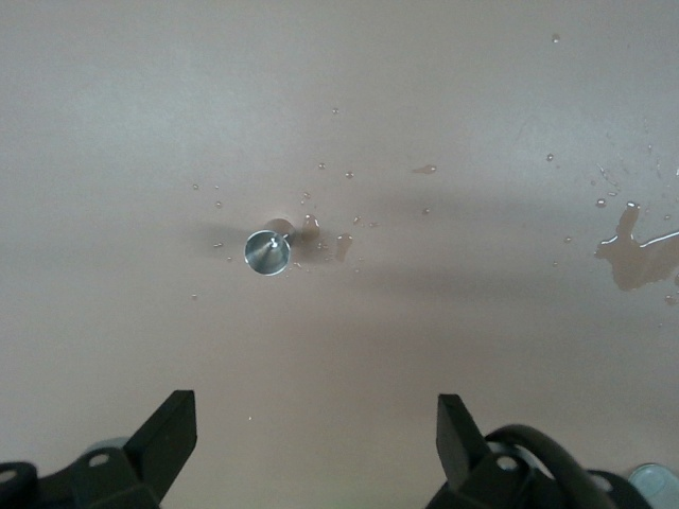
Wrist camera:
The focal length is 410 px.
The image puts the brown puddle at pixel (637,255) at a depth of 56.9 centimetres.
Width-wise, the grey-rimmed cup at pixel (267,251) comes in at 4.8 centimetres.
